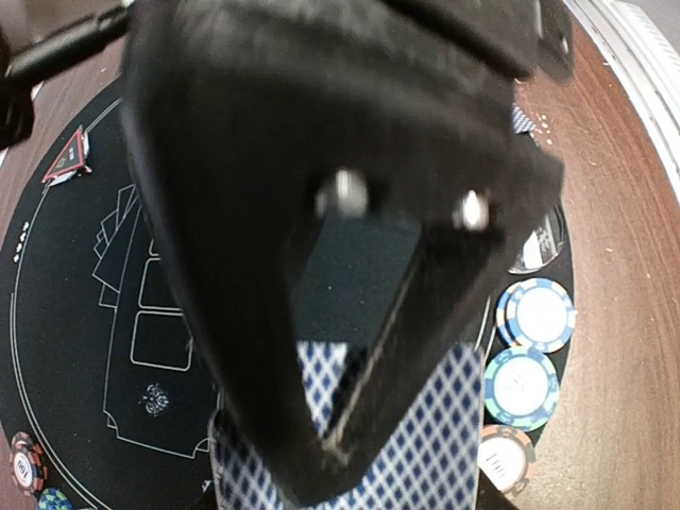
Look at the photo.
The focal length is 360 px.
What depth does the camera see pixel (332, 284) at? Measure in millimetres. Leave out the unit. 192
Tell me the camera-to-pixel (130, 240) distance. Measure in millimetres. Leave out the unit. 219
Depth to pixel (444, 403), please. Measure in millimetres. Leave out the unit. 61
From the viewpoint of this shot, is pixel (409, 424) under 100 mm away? Yes
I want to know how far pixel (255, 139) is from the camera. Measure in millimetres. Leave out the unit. 27
